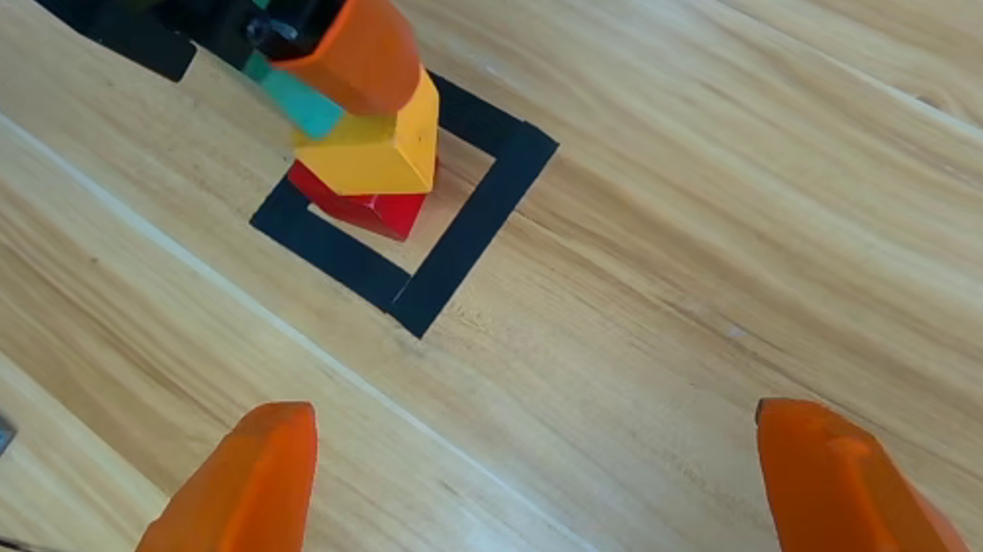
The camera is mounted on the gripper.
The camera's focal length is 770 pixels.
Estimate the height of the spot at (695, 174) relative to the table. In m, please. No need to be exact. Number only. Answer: 0.00
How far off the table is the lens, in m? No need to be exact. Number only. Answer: 0.30
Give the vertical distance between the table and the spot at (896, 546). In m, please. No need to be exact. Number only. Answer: 0.19
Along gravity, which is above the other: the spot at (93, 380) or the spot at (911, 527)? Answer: spot at (911, 527)
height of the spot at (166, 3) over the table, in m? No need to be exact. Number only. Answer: 0.17
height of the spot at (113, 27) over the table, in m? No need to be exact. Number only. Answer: 0.17
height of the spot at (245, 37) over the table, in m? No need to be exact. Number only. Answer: 0.16
